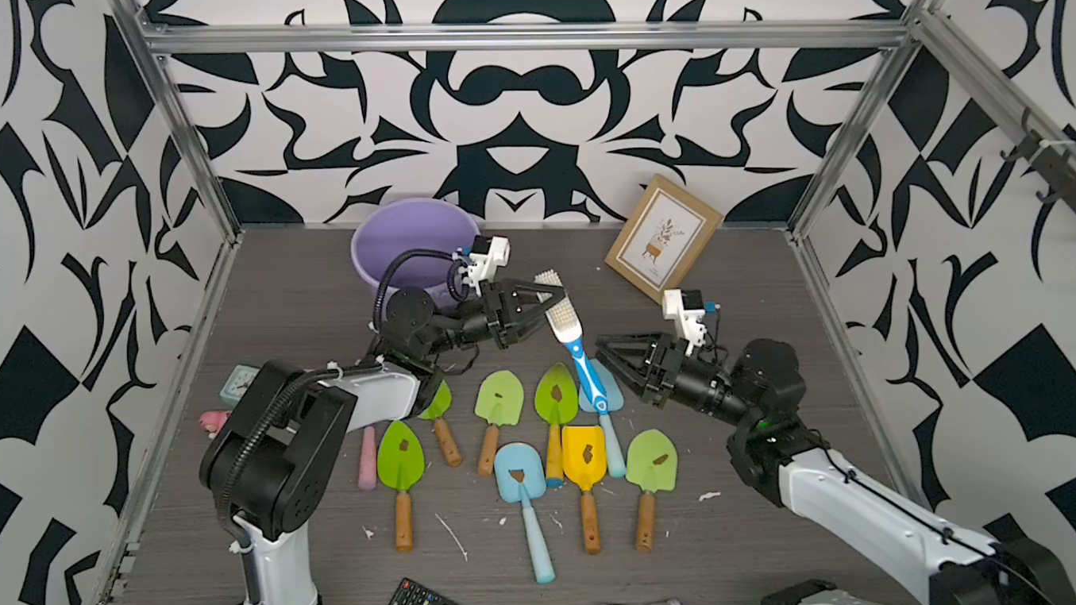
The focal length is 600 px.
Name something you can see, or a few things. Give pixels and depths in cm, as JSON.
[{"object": "wooden picture frame", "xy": [669, 232], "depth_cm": 108.3}, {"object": "green trowel yellow handle", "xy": [556, 391], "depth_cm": 98.8}, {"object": "yellow scoop trowel", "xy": [584, 448], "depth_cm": 92.4}]
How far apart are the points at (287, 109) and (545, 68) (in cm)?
45.2
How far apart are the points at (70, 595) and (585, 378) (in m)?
0.744
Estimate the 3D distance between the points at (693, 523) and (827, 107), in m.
0.747
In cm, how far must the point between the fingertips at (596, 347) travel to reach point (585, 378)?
4.1
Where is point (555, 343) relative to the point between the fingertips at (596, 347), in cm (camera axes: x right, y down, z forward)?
-5.1, -0.4, 0.6
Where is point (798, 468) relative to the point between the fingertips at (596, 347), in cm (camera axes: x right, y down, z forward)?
17.1, 10.5, -15.9
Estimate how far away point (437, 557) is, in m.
0.841
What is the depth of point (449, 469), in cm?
89.7
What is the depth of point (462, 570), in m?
0.826
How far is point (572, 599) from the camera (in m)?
0.804
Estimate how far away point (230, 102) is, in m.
1.045
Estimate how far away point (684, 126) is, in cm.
109.7
